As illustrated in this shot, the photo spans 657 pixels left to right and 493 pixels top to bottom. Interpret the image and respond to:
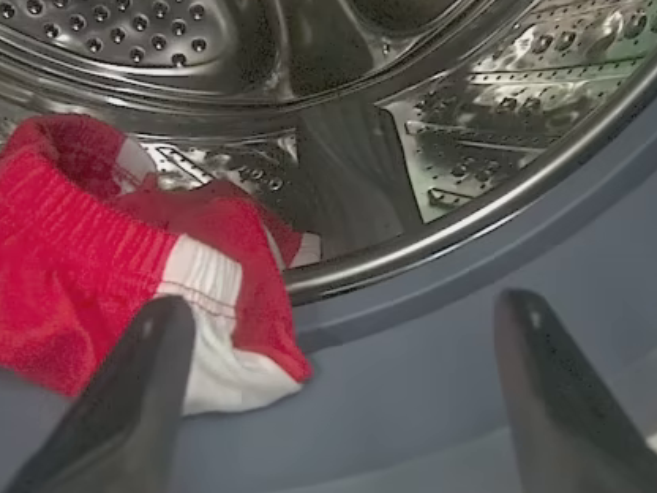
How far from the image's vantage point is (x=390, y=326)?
0.220m

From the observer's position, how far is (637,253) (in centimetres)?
17.7

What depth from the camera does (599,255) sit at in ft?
0.609

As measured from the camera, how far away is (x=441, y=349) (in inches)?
8.27

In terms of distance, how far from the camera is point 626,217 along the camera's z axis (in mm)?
182

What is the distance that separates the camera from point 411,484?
0.606 ft
